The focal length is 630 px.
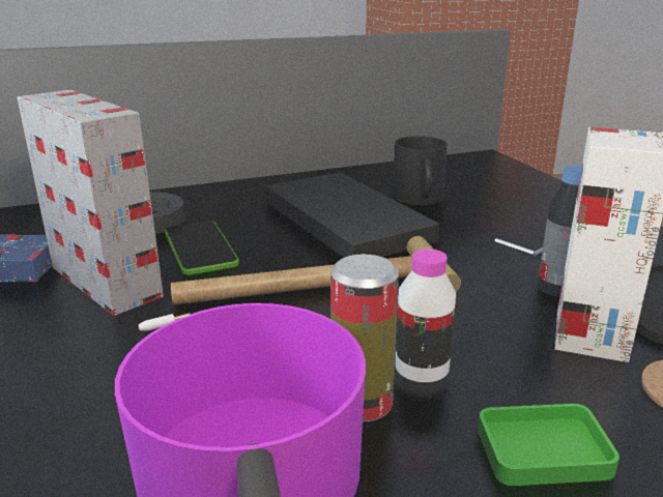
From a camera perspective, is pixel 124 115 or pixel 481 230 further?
pixel 481 230

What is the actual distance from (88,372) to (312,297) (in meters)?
0.25

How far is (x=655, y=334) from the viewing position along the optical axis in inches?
24.92

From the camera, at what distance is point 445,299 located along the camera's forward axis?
0.55 m

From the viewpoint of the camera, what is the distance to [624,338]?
23.38 inches

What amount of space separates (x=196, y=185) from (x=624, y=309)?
71.7cm

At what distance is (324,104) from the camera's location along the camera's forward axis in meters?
1.10

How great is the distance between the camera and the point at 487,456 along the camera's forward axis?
1.614ft

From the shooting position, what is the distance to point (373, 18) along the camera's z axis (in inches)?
79.00

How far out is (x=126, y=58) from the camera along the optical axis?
963mm

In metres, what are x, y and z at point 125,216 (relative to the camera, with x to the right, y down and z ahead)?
(-0.212, -0.033, 0.662)

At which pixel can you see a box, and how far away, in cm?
(4, 259), 75.1 cm

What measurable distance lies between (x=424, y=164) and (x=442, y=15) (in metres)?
1.09

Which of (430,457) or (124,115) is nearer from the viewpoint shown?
(430,457)

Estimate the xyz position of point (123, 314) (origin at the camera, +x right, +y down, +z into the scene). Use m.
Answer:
(-0.224, 0.071, 0.692)

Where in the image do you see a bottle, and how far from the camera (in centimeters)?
(425, 319), 55.0 centimeters

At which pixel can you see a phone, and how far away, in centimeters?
(200, 247), 82.7 centimeters

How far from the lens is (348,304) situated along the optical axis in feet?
1.58

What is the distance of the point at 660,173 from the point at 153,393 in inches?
17.69

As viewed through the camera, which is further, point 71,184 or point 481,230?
point 481,230
